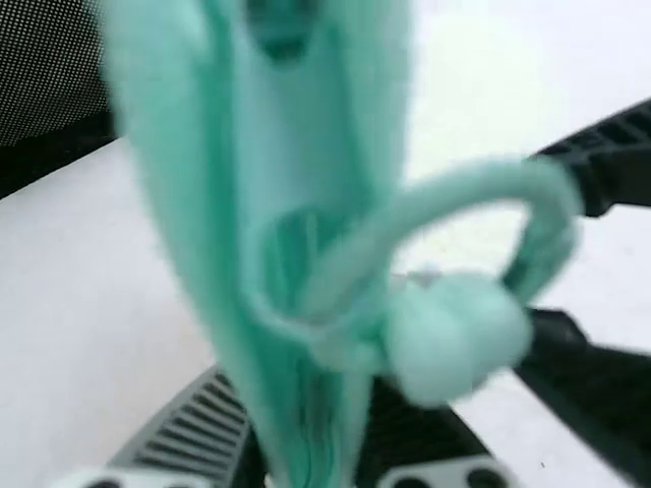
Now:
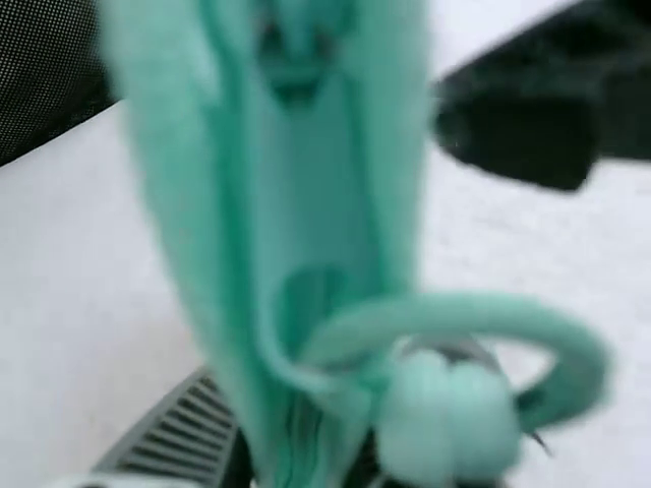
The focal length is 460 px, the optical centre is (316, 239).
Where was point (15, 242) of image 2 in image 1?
[65, 248]
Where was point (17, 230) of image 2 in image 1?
[68, 236]
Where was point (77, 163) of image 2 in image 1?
[131, 175]
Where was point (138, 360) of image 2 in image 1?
[179, 378]
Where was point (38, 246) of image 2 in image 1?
[87, 254]
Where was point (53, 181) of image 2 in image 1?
[106, 191]
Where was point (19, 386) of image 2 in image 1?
[58, 393]
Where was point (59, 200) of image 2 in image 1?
[111, 211]
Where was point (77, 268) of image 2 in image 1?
[124, 280]
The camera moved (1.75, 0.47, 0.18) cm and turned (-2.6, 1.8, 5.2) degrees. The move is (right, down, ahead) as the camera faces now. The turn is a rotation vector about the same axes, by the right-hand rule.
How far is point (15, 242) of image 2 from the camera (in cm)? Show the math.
Match in image 1: (65, 248)
Lens distortion: small
With the camera's turn undone = (65, 248) rotated by (2.6, -1.8, -5.2) degrees = (47, 251)
Disparity in x = 47 - 15 = 32 px
Pixels from centre = 47 - 316 = -269 px
Depth = (focal length * move right - pixels from centre * move ahead) / disparity = (460 * 1.75 - (-269) * 0.18) / 32 = (805 - (-48.42)) / 32 = 853.42 / 32 = 26.7 cm
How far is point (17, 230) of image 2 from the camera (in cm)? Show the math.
Match in image 1: (68, 236)
Lens distortion: small
With the camera's turn undone = (68, 236) rotated by (2.6, -1.8, -5.2) degrees = (49, 238)
Disparity in x = 49 - 17 = 32 px
Pixels from centre = 49 - 316 = -267 px
Depth = (focal length * move right - pixels from centre * move ahead) / disparity = (460 * 1.75 - (-267) * 0.18) / 32 = (805 - (-48.06)) / 32 = 853.06 / 32 = 26.7 cm
